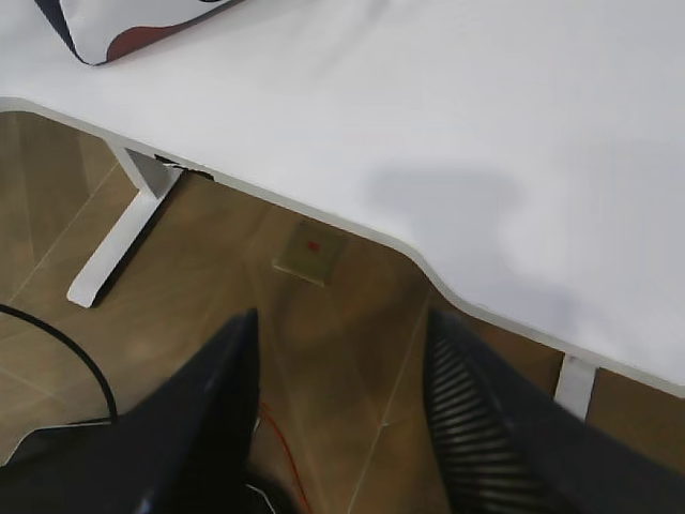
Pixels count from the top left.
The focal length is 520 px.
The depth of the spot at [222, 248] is 128 cm.
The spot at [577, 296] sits 33 cm from the camera.
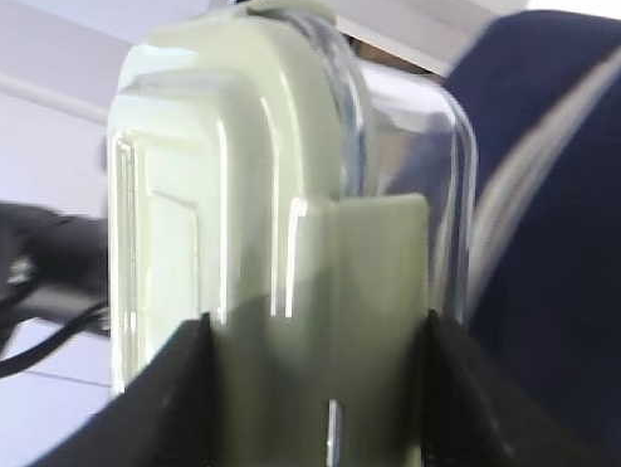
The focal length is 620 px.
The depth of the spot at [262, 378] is 10 cm.
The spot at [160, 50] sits 13 cm from the camera.
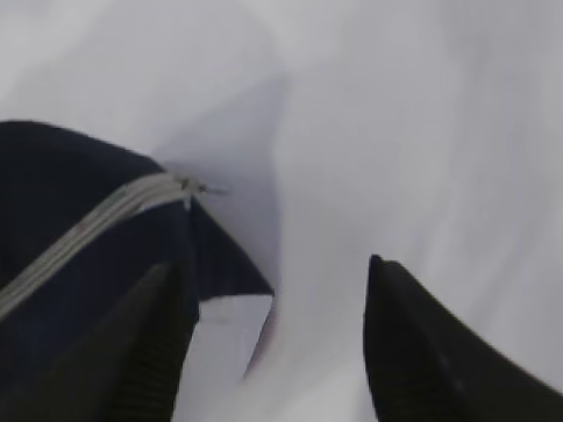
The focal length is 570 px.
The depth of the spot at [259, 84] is 41 cm.
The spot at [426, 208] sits 38 cm from the camera.
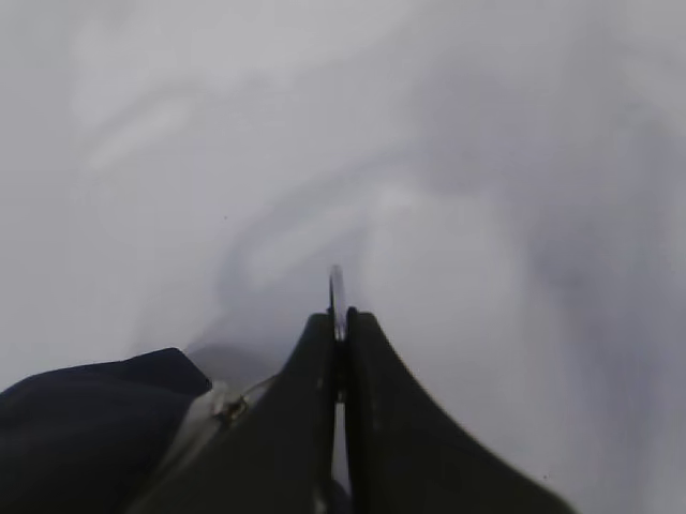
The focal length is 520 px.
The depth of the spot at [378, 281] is 24 cm.
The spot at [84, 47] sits 31 cm from the camera.
